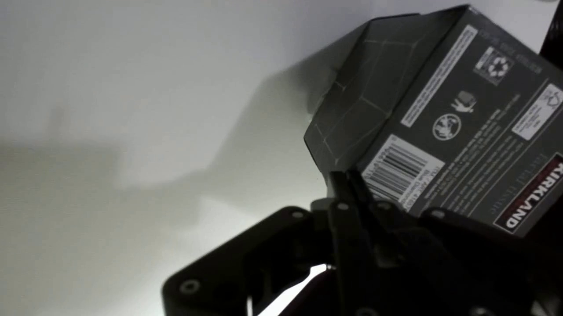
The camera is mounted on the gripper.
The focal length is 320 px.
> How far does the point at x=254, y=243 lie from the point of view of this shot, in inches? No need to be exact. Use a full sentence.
The point at x=254, y=243 has a depth from the camera of 4 inches.
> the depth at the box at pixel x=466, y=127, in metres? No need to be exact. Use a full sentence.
The range from the camera to the box at pixel x=466, y=127 is 0.15 metres.
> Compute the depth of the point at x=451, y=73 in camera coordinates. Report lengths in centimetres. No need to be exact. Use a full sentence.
Measured from the camera, the point at x=451, y=73 is 14 centimetres away.
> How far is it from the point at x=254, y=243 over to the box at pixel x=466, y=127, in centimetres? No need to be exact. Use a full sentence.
In the real scene, the point at x=254, y=243 and the box at pixel x=466, y=127 are separated by 12 centimetres, point to point.
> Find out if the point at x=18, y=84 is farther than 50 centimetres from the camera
no
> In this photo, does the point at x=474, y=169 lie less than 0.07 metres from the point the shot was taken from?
no
